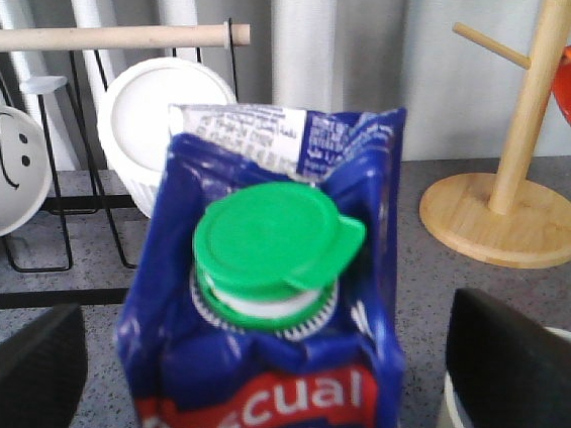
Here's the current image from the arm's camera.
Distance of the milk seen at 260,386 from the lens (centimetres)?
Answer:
8.4 centimetres
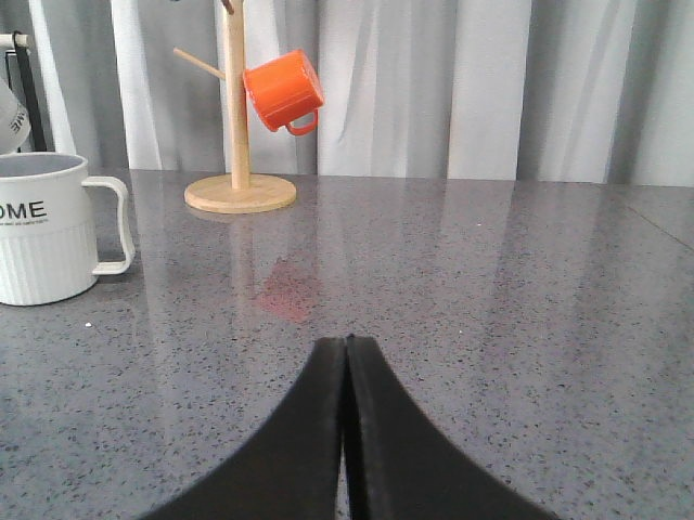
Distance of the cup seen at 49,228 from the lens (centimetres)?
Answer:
37.8 centimetres
